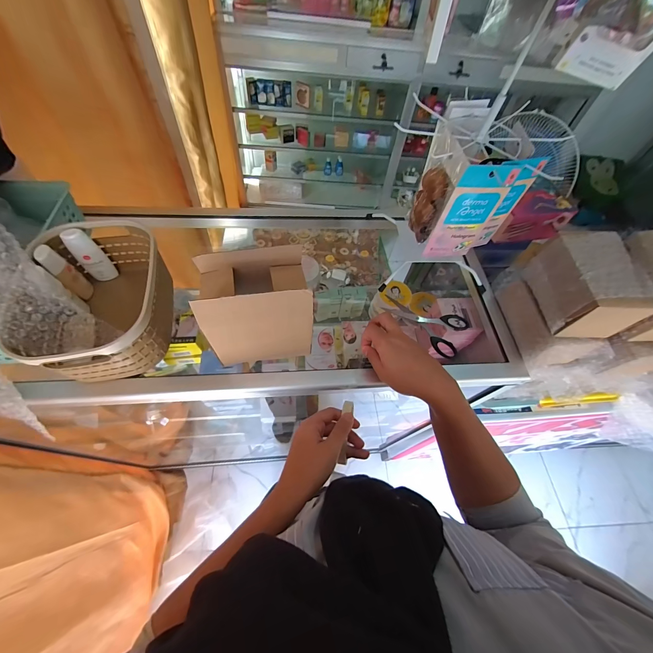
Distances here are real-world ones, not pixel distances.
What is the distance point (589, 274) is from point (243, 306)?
436 mm

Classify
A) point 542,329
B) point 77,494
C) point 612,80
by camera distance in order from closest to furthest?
point 612,80
point 542,329
point 77,494

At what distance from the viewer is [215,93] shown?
47.85 inches

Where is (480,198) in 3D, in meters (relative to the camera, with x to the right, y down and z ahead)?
(0.202, -0.167, 0.378)

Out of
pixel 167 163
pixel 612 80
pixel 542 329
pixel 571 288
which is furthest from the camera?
pixel 167 163

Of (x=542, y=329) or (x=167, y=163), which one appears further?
(x=167, y=163)

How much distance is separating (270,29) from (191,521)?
87.32 inches

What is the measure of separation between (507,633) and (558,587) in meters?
0.098

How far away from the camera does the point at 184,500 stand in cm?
119.8

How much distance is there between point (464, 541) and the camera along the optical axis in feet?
0.813

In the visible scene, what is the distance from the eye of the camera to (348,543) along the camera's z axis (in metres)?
0.230

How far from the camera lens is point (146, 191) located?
85.4 cm

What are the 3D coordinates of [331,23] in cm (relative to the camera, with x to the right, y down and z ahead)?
(2.4, -146.5, 139.5)

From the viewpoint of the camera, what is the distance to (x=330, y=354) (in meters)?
0.670

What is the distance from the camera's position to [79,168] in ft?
2.345

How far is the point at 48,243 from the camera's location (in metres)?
0.397

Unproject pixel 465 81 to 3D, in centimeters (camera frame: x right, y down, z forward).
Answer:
(66.6, -117.7, 138.2)

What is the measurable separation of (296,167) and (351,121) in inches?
16.02

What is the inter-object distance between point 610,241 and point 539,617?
0.447 m

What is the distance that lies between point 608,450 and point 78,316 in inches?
79.37

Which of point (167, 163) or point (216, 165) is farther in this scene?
point (216, 165)

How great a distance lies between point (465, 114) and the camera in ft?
1.352
